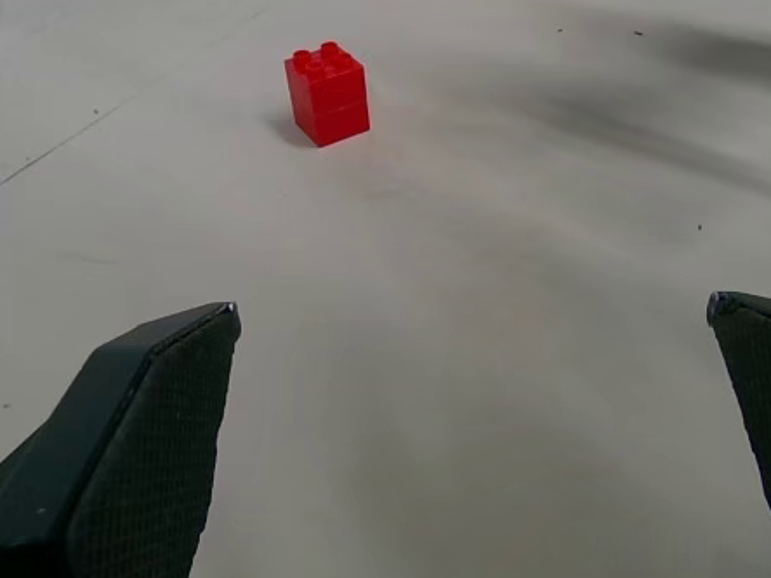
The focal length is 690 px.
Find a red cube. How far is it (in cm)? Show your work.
Location: (329, 77)
Edges: (320, 47), (337, 139)
Size in the image = √((337 − 320)² + (139 − 47)²) = 94 px
Real size ≈ 4.6 cm
Depth = focal length × real size ÷ size in the image = 690 × 4.6 ÷ 94 = 33.8 cm
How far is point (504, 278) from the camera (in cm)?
27.1
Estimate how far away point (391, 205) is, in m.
0.311
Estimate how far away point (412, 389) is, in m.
0.232
